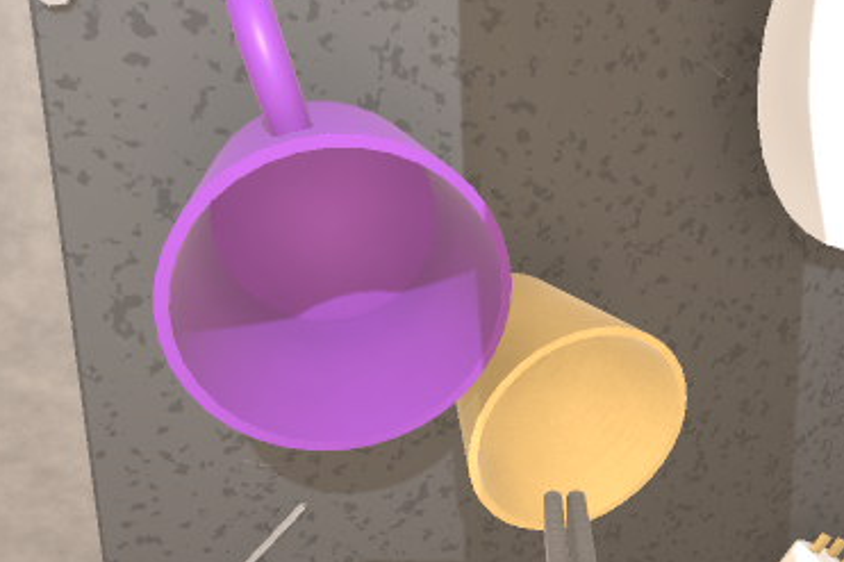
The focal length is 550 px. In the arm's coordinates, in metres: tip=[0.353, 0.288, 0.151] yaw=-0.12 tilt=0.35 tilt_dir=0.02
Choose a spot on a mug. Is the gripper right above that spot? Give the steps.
Mug: pixel (326, 267)
Spot straight below the gripper: (430, 284)
Offset right in the image ~ -0.040 m
Offset up in the image ~ 0.016 m
Image right, in the arm's axes = (cos(yaw), sin(yaw)) = (cos(-0.12), sin(-0.12)) = (0.993, -0.120)
Image up, in the arm's axes = (-sin(yaw), cos(yaw)) = (0.120, 0.993)
Move = offset right * image right + offset up * image up = -0.040 * (0.993, -0.120) + 0.016 * (0.120, 0.993) = (-0.038, 0.021) m
Target = tip + move = (0.353, 0.288) + (-0.038, 0.021) = (0.315, 0.309) m
Distance to move = sqrt((-0.038)**2 + 0.021**2) = 0.043 m
Lined up (within 0.02 m)? 0.043 >= 0.02, so no
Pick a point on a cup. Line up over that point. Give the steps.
Cup: pixel (567, 408)
Spot straight below the gripper: (430, 284)
Offset right in the image ~ 0.048 m
Offset up in the image ~ -0.056 m
Image right, in the arm's axes = (cos(yaw), sin(yaw)) = (cos(-0.12), sin(-0.12)) = (0.993, -0.120)
Image up, in the arm's axes = (-sin(yaw), cos(yaw)) = (0.120, 0.993)
Move = offset right * image right + offset up * image up = 0.048 * (0.993, -0.120) + (-0.056) * (0.120, 0.993) = (0.041, -0.061) m
Target = tip + move = (0.353, 0.288) + (0.041, -0.061) = (0.394, 0.227) m
Distance to move = sqrt(0.041**2 + (-0.061)**2) = 0.073 m
Already lined up (within 0.02 m)? 0.073 >= 0.02, so no
